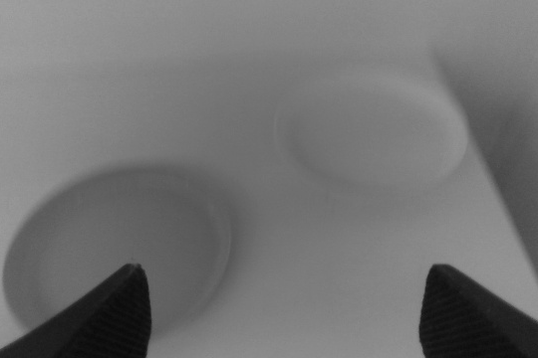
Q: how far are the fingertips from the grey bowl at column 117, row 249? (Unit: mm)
306 mm

